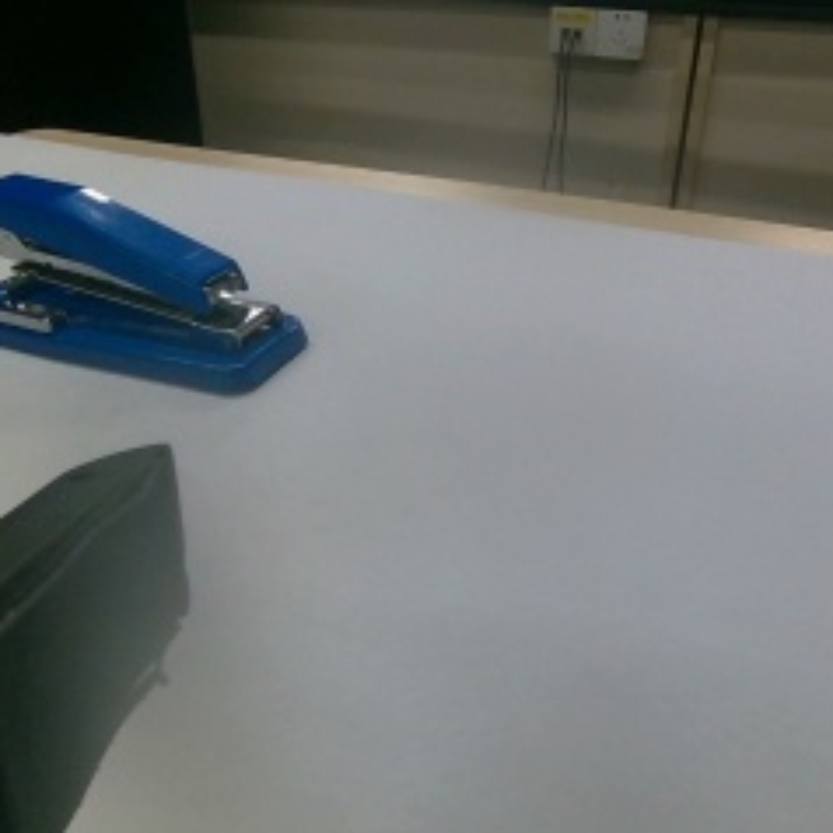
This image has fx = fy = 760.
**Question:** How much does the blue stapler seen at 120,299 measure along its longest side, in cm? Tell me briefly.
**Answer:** close to 11.8 cm

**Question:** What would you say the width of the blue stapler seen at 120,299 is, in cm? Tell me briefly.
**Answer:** Best guess: 5.8 cm.

